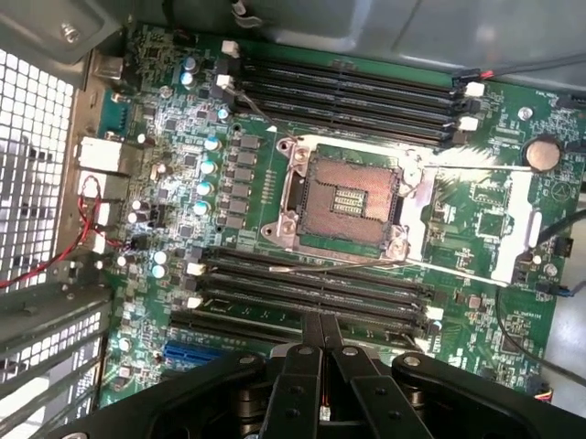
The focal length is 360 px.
Work out whether the bare CPU socket at (348, 207) or the spot at (339, 348) is the more distant one. Answer: bare CPU socket at (348, 207)
So how far away from us is the spot at (472, 219) in this picture? Measure in cm. A rough figure will do. Answer: 23
the spot at (400, 167) further from lens than the spot at (117, 417)
True or false? Answer: true
How far away from the viewer does the spot at (65, 390) sit? Measure in cm. A rough figure will do. Answer: 21
